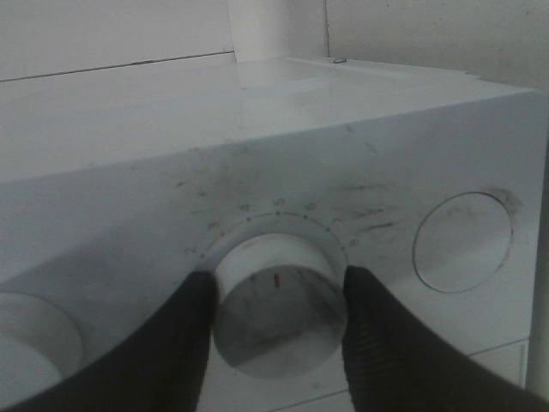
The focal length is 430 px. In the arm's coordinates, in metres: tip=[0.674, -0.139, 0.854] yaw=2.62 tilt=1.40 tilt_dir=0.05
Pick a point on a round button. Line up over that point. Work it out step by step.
Round button: pixel (463, 242)
Spot straight below the gripper: (275, 300)
Offset right in the picture ≈ -0.009 m, ignoring height (the point only appears right of the landing spot because of the viewpoint)
Offset up in the picture ≈ -0.004 m
Picture right, in the arm's axes = (cos(yaw), sin(yaw)) = (cos(2.62), sin(2.62)) = (-0.867, 0.498)
Picture up, in the arm's axes = (-sin(yaw), cos(yaw)) = (-0.498, -0.867)
Move = offset right × picture right + offset up × picture up = -0.009 × (-0.867, 0.498) + (-0.004) × (-0.498, -0.867) = (0.010, -0.001) m
Goal = tip + move = (0.674, -0.139) + (0.010, -0.001) = (0.684, -0.140) m
Length of the move = √(0.010² + (-0.001)²) = 0.010 m
Already lined up (within 0.02 m)? 0.010 < 0.02, so yes
